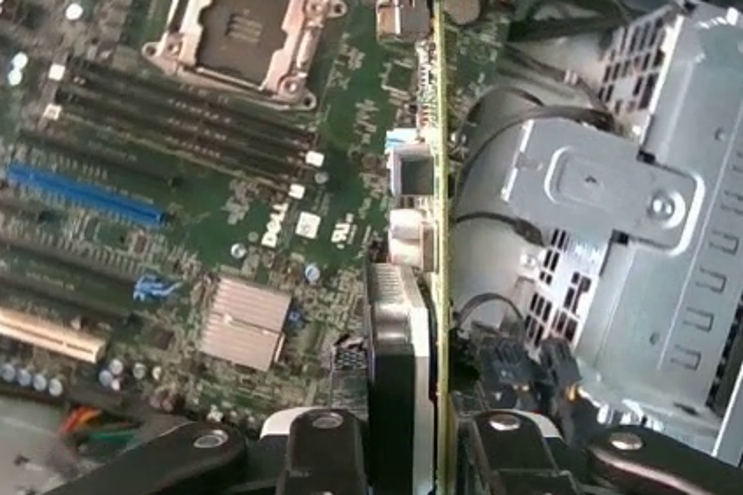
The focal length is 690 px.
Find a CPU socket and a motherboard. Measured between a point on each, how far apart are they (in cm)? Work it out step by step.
CPU socket: pixel (245, 23), depth ≈ 39.1 cm
Motherboard: pixel (158, 206), depth ≈ 39.1 cm
Gap across the image ≈ 11.4 cm
Depth gap = 39.1 - 39.1 = 0.0 cm
Distance = √(gap across the image² + depth gap²) = √(11.4² + 0.0²) = 11.4 cm
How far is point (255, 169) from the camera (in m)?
0.390
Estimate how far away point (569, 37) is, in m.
0.416
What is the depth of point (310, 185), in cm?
39.3
